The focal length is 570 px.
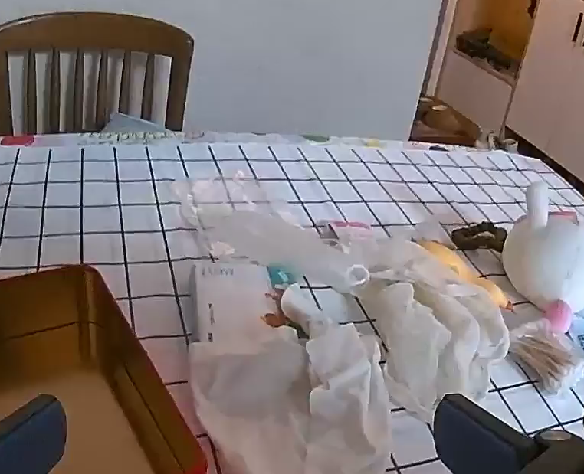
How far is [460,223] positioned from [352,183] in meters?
0.137

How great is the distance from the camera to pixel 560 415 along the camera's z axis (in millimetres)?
412

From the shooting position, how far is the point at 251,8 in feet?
4.315

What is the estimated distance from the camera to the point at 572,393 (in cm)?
43.5

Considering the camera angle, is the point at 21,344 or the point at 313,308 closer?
the point at 21,344

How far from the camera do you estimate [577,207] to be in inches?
29.90

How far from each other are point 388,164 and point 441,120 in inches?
99.61

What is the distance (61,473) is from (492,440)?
282 millimetres

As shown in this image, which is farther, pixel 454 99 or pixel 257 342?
pixel 454 99

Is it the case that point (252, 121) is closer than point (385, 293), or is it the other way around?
point (385, 293)

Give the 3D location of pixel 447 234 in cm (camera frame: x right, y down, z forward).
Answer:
(17.2, -0.3, 62.3)

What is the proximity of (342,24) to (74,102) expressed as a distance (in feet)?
2.300

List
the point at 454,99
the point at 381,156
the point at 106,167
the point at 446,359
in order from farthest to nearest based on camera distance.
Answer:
the point at 454,99 > the point at 381,156 > the point at 106,167 > the point at 446,359

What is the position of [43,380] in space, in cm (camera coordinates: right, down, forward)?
(-17.0, 9.8, 35.9)

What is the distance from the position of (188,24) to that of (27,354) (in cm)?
108.8

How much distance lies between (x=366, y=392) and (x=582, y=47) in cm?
254.2

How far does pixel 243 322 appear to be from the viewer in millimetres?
412

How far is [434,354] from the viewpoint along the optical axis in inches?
16.40

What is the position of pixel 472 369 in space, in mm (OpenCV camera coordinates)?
(140, 100, 419)

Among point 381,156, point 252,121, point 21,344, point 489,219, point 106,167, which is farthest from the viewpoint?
point 252,121

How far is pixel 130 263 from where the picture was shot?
0.483m

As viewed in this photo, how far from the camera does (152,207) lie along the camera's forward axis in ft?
1.837

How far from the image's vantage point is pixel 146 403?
33.3cm
